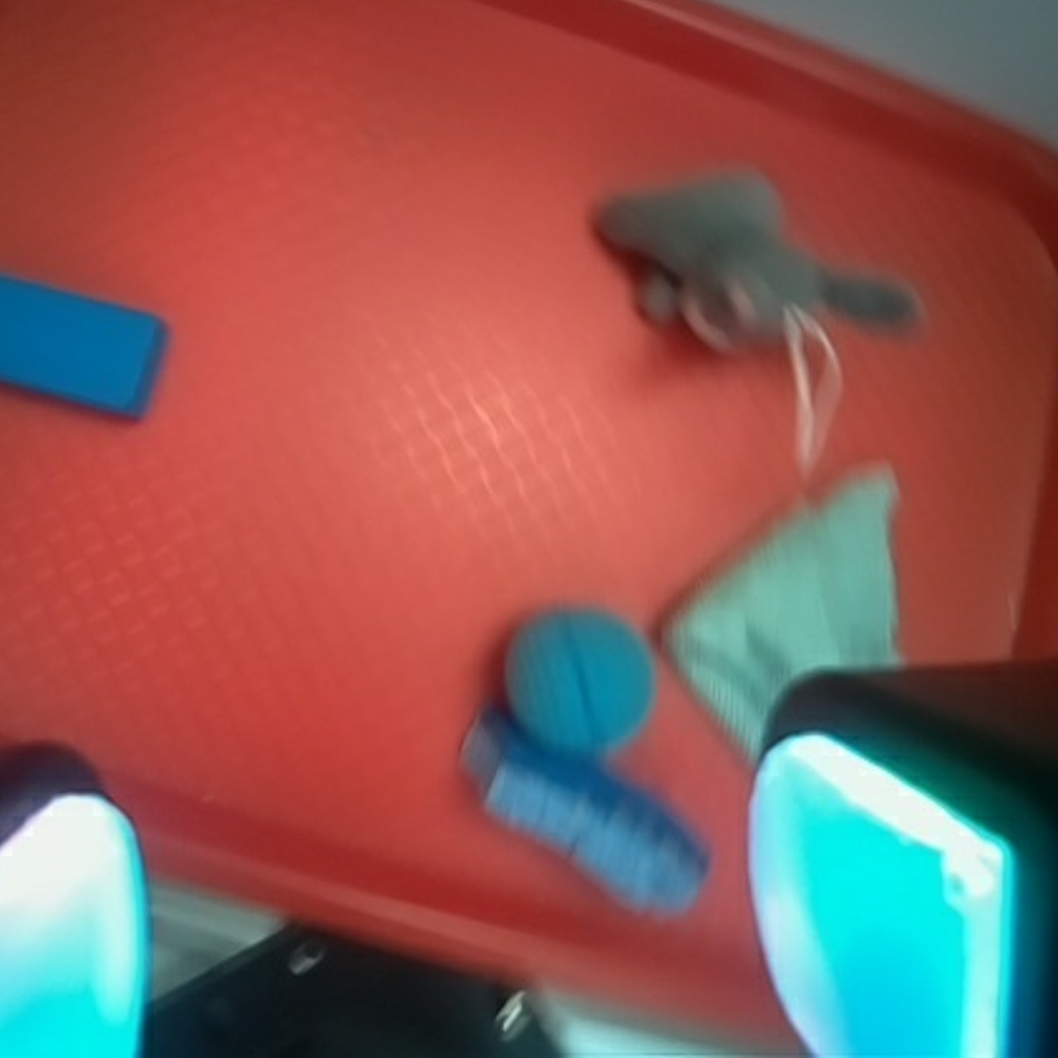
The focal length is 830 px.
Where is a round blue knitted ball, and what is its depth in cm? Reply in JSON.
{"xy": [578, 666], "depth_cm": 21.4}
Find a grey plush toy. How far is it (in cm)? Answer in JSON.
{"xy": [724, 265], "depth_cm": 22.9}
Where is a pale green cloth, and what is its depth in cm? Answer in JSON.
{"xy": [807, 603], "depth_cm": 23.8}
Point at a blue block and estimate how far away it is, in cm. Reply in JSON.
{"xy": [6, 328], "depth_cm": 22.7}
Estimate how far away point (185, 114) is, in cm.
25.1
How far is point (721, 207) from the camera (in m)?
0.23
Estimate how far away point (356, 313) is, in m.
0.25
